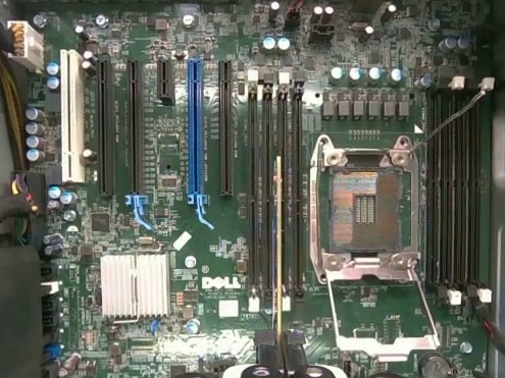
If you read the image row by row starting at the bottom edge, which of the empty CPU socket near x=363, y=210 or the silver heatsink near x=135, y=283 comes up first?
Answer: The silver heatsink
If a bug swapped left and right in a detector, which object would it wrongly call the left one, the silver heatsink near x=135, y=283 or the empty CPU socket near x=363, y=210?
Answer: The empty CPU socket
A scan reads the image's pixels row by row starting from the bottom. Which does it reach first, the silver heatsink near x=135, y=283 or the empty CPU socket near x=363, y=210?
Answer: The silver heatsink
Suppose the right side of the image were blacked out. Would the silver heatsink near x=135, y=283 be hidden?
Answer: No
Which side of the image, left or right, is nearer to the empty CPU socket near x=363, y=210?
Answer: Right
